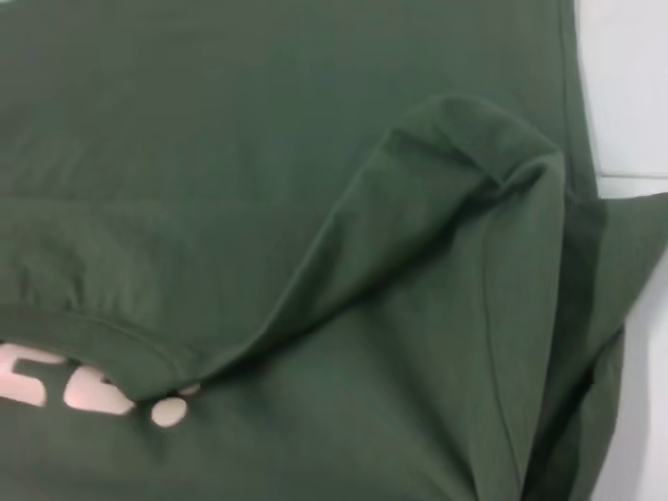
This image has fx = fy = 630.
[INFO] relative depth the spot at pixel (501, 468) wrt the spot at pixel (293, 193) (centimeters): -11.2
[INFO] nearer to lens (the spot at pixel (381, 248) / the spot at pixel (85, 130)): spot at pixel (381, 248)
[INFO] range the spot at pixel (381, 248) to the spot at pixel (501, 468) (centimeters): 9.1
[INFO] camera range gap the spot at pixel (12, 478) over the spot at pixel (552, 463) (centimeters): 3.9
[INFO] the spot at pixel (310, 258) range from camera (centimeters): 24.2
